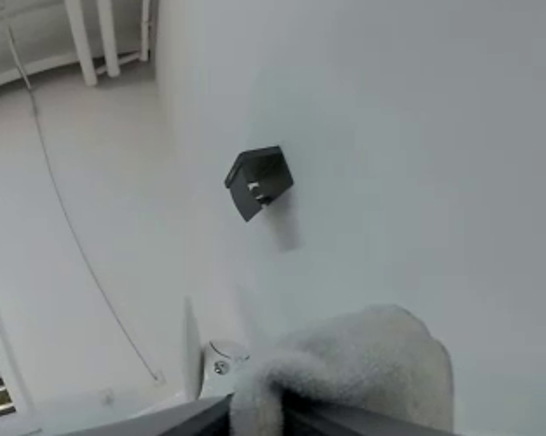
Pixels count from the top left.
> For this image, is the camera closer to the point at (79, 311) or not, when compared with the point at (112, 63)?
Yes
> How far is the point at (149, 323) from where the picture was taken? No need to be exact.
152 centimeters
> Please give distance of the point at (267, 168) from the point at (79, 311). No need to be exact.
158 centimeters
